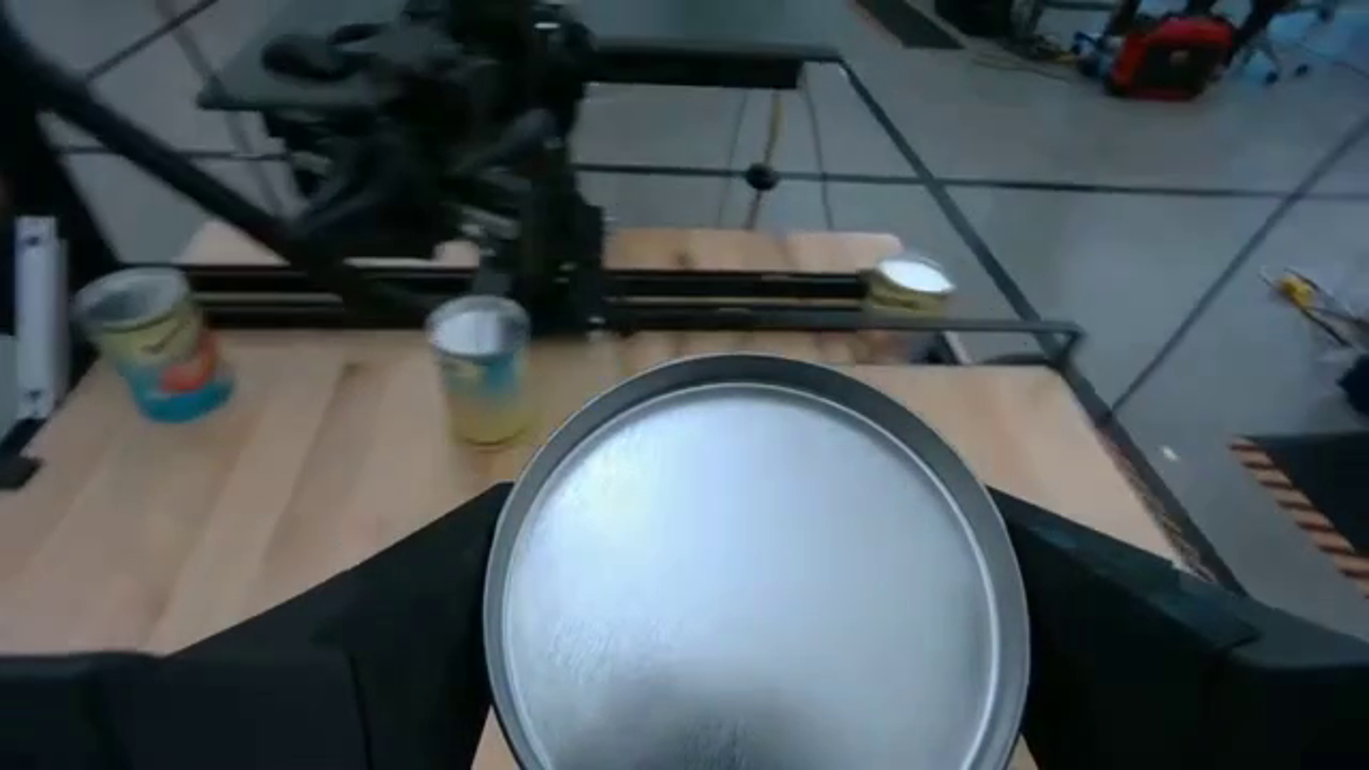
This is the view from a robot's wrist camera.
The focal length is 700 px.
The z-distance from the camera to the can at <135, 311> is 47 centimetres.
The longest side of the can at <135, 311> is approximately 11 centimetres.
